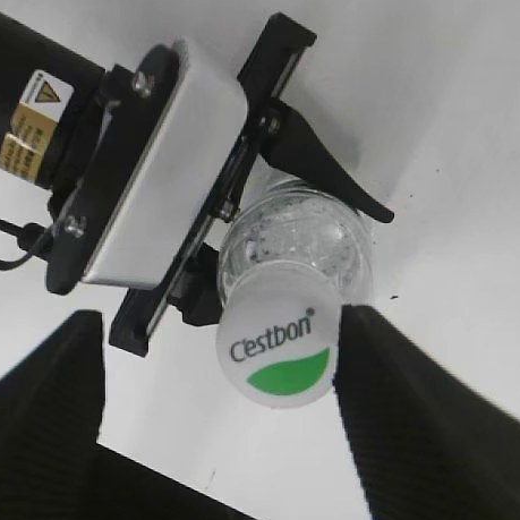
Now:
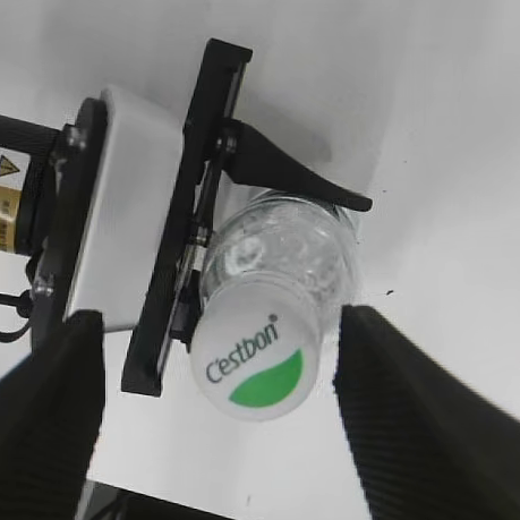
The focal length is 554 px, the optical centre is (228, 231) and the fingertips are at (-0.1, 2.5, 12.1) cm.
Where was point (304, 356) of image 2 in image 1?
[330, 354]
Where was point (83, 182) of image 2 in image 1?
[137, 132]
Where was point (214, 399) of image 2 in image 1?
[231, 377]
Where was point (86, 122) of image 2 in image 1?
[155, 70]
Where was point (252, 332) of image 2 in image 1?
[285, 321]
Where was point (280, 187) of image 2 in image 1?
[310, 180]
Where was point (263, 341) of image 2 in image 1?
[294, 332]
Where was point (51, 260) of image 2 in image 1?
[84, 201]
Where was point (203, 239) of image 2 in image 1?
[227, 214]
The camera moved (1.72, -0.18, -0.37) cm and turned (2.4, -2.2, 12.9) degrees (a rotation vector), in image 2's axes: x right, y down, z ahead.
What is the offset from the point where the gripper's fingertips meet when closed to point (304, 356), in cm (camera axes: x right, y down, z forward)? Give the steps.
Match in image 1: (330, 354)
Lens distortion: small
Without the rotation = (330, 354) rotated by (-2.4, 2.2, -12.9) degrees = (381, 351)
Disparity in x = 381 - 304 = 77 px
Pixels from centre = 381 - 228 = 153 px
Depth = (focal length * move right - pixels from centre * move ahead) / disparity = (554 * 1.72 - 153 * (-0.37)) / 77 = (952.88 - (-56.61)) / 77 = 1009.49 / 77 = 13.1 cm
Right of the camera = (x - centre x) * depth / focal length = (304 - 228) * 13.1 / 554 = 1.8 cm
Down from the camera = (y - centre y) * depth / focal length = (356 - 231) * 13.1 / 554 = 3.0 cm
Offset = (right, down, depth) - fingertips = (1.8, 3.0, 13.1) - (-0.1, 2.5, 12.1) = (1.9, 0.5, 1.0) cm
Between the fingers? maybe
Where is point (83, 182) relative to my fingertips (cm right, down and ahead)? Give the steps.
Match in image 1: (137, 132)
Lens distortion: small
Without the rotation = (137, 132) rotated by (-2.4, 2.2, -12.9) degrees = (142, 176)
Disparity in x = 142 - 83 = 59 px
Pixels from centre = 142 - 228 = -86 px
Depth = (focal length * move right - pixels from centre * move ahead) / disparity = (554 * 1.72 - (-86) * (-0.37)) / 59 = (952.88 - 31.82) / 59 = 921.06 / 59 = 15.6 cm
Right of the camera = (x - centre x) * depth / focal length = (83 - 228) * 15.6 / 554 = -4.1 cm
Down from the camera = (y - centre y) * depth / focal length = (182 - 231) * 15.6 / 554 = -1.4 cm
Offset = (right, down, depth) - fingertips = (-4.1, -1.4, 15.6) - (-0.1, 2.5, 12.1) = (-4.0, -3.9, 3.5) cm
Between the fingers? no
